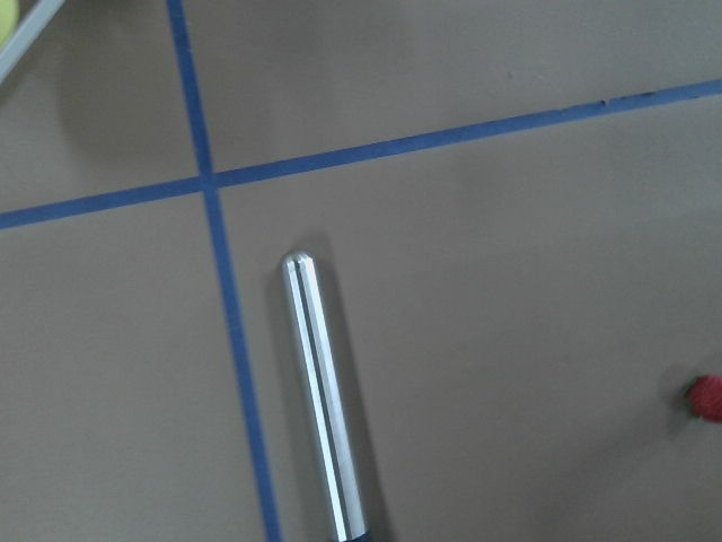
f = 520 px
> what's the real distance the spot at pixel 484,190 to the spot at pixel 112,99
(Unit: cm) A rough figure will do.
Close to 24 centimetres.
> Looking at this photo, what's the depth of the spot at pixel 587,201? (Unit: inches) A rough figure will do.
Maybe 14 inches.
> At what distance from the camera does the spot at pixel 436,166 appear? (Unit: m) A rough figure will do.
Approximately 0.34 metres.
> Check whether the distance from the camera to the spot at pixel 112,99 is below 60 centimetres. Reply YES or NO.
YES
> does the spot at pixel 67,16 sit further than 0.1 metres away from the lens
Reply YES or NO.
YES
